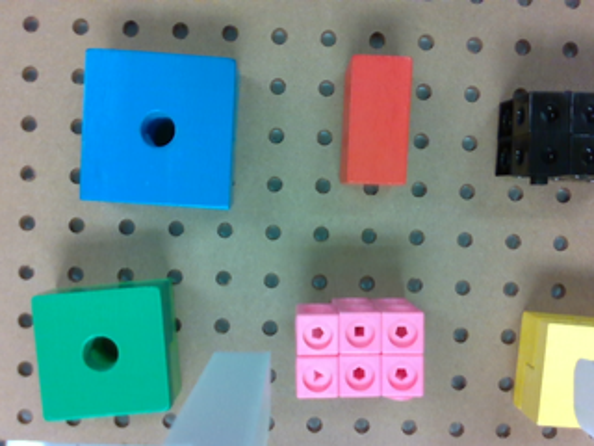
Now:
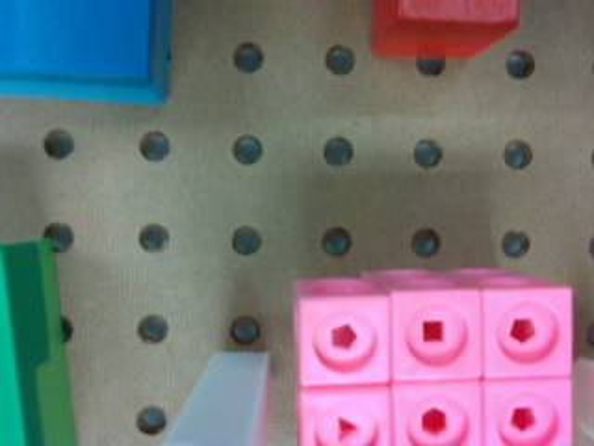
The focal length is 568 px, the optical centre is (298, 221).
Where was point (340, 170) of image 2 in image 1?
[322, 244]
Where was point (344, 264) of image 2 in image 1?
[323, 294]
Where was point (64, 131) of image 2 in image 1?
[178, 221]
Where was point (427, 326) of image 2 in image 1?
[357, 328]
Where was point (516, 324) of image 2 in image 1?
[398, 328]
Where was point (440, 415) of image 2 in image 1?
[362, 370]
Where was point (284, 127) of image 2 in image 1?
[293, 221]
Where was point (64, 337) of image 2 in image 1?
[176, 329]
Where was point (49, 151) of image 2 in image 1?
[171, 232]
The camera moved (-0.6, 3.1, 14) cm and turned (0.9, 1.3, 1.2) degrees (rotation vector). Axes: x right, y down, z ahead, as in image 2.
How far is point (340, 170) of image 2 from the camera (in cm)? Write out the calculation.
In image 1: (322, 244)
Lens distortion: small
Corrected for the turn = (322, 244) rotated by (-0.9, -1.3, -1.2) degrees = (310, 253)
Shift in y = 253 - 170 = 83 px
Pixels from centre = 253 - 221 = 32 px
Depth = (focal length * move down - pixels from centre * move ahead) / shift = (568 * 3.1 - 32 * 14) / 83 = (1760.8 - 448) / 83 = 1312.8 / 83 = 15.8 cm
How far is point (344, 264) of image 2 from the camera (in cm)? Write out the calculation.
In image 1: (323, 294)
Lens distortion: small
Corrected for the turn = (323, 294) rotated by (-0.9, -1.3, -1.2) degrees = (312, 303)
Shift in y = 303 - 264 = 39 px
Pixels from centre = 303 - 221 = 82 px
Depth = (focal length * move down - pixels from centre * move ahead) / shift = (568 * 3.1 - 82 * 14) / 39 = (1760.8 - 1148) / 39 = 612.8 / 39 = 15.7 cm
